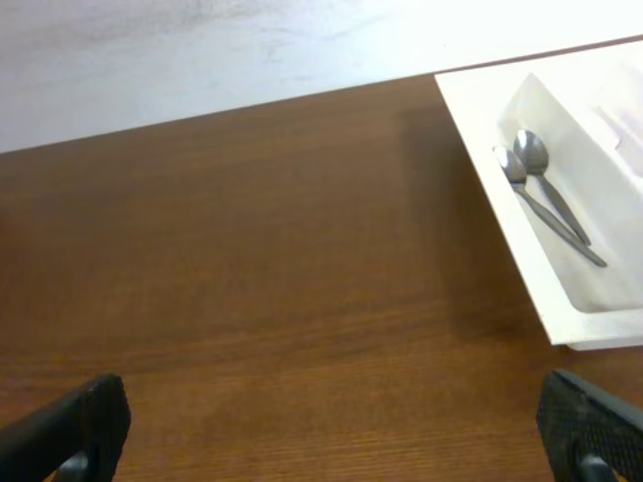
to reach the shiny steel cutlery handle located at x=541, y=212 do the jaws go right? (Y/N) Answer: Y
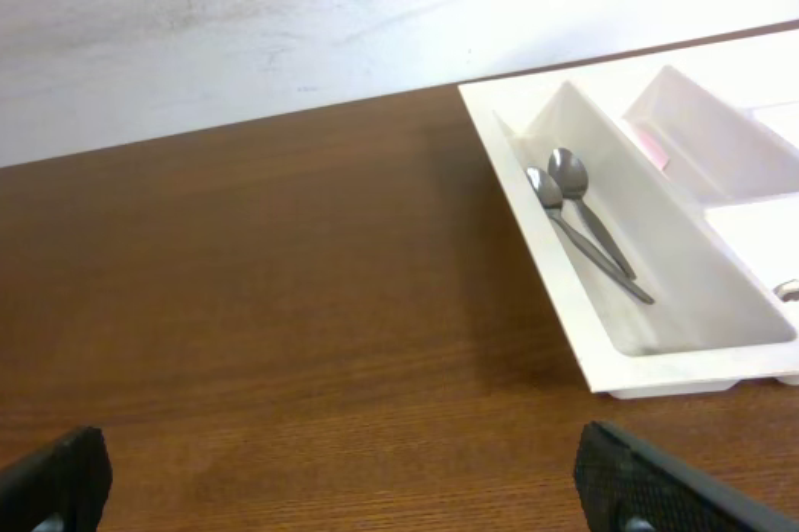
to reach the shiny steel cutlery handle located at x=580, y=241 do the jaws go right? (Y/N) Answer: Y
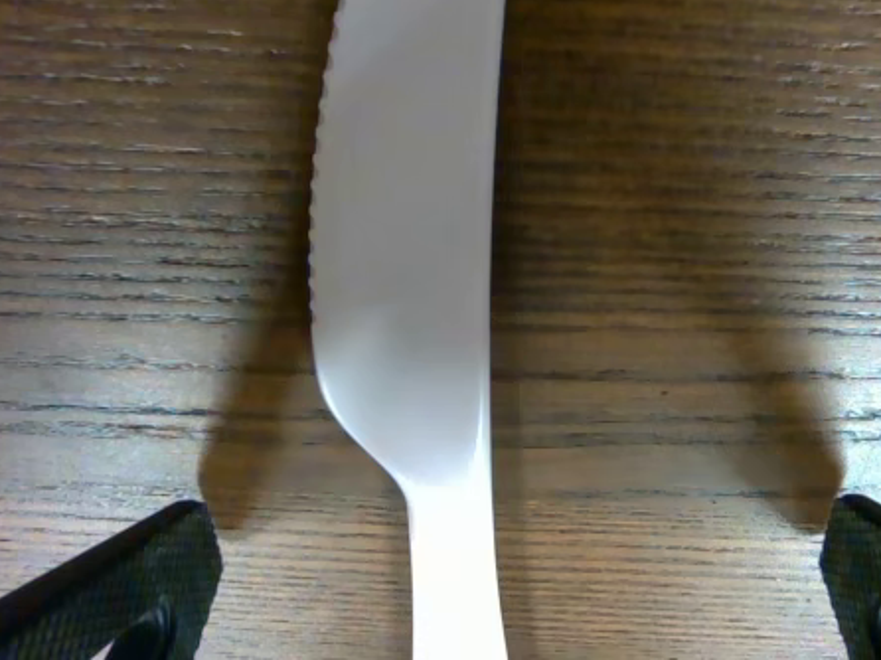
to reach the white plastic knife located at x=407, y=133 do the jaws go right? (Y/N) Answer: N
